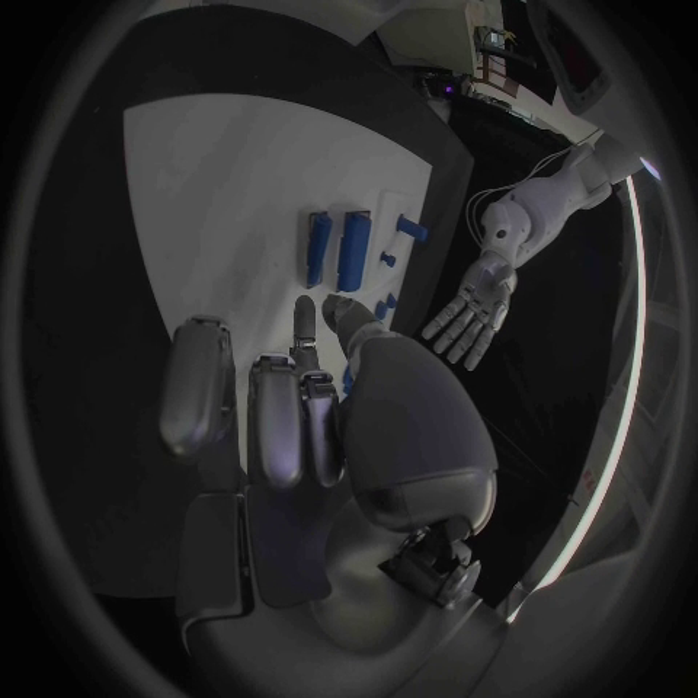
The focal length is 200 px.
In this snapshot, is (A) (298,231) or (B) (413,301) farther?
(B) (413,301)

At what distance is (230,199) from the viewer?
0.104m

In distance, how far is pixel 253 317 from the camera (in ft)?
0.537

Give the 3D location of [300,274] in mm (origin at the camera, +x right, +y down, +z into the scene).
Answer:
(-43, -57, 182)

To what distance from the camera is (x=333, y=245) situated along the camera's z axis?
0.197 meters

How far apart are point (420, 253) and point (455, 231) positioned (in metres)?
0.335

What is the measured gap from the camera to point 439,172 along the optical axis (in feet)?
1.072

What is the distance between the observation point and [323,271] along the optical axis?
0.668 feet

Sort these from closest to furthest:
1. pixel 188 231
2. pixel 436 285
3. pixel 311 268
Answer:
pixel 188 231 → pixel 311 268 → pixel 436 285

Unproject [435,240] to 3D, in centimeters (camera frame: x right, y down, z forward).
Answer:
(25.0, -23.6, 47.2)

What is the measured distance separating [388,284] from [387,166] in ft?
0.552

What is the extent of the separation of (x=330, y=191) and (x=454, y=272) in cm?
65.2

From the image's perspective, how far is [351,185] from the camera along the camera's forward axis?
178 mm

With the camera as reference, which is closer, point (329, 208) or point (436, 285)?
point (329, 208)

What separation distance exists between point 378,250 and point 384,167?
0.320 ft

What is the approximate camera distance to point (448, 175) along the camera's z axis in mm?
368

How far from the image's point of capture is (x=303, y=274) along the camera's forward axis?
0.185 metres

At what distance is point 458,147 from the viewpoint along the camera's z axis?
0.346 meters

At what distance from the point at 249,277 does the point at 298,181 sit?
0.247 feet

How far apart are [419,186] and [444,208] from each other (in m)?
0.209

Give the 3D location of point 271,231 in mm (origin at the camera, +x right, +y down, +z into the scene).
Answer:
(-58, -74, 139)

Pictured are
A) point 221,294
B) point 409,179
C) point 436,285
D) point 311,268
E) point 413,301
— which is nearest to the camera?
point 221,294

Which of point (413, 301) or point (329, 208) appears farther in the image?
point (413, 301)
